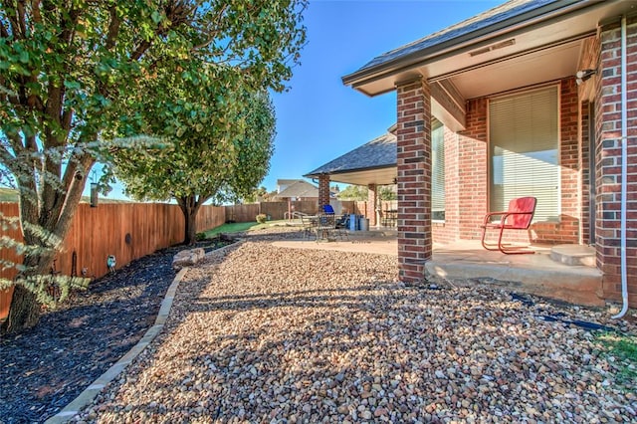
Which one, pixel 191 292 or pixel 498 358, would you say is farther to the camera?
pixel 191 292

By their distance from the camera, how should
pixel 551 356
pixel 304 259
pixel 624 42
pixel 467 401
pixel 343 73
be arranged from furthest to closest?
pixel 304 259, pixel 343 73, pixel 624 42, pixel 551 356, pixel 467 401

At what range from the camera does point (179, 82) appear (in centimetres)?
383

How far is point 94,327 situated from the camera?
387 cm

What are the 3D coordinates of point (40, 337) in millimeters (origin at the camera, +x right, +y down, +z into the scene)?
(-3357, 1519, 3602)

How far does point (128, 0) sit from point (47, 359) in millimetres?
3843

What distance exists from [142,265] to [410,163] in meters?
6.96

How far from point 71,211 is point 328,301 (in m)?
3.72

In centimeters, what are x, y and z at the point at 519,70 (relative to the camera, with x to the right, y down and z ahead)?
(291, -206, 433)

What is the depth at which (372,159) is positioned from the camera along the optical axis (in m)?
10.9

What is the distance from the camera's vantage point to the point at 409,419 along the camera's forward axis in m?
1.73

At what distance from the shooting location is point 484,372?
2.05 metres

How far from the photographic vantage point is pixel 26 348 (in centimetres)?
335

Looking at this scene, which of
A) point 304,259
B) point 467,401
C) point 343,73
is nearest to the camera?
point 467,401

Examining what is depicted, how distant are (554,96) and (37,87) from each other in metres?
6.73

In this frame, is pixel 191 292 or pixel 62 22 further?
pixel 191 292

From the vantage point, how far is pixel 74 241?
557 cm

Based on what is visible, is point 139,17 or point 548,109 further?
point 548,109

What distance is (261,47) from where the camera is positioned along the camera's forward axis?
13.9 ft

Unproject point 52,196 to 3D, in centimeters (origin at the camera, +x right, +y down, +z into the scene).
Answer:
(-350, -20, 393)

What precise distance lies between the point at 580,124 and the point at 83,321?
25.3ft

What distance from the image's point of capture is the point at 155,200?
1066 cm

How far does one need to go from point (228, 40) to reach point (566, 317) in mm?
5390
